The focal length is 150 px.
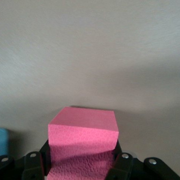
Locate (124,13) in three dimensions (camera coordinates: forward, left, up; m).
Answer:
(0.170, -0.040, 0.090)

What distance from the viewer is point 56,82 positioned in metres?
0.187

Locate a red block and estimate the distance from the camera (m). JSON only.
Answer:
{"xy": [84, 131], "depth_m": 0.121}

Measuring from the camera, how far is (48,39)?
0.180 meters

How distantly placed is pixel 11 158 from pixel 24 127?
0.096 metres

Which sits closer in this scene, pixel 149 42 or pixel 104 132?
pixel 104 132

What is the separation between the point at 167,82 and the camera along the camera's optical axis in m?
0.178

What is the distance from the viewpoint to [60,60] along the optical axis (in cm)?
18.3

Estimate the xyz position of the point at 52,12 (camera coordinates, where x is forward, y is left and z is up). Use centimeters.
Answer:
(17.5, 4.5, 9.4)

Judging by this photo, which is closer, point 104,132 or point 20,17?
point 104,132

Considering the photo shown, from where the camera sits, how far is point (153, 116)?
0.607 ft

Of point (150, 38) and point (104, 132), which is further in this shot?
point (150, 38)

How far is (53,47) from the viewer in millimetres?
181

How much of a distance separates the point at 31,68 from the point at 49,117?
0.222ft

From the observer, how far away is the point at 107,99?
0.609 ft

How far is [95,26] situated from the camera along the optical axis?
0.572ft

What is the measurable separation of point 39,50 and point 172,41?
162 millimetres

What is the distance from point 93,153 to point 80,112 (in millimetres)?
48
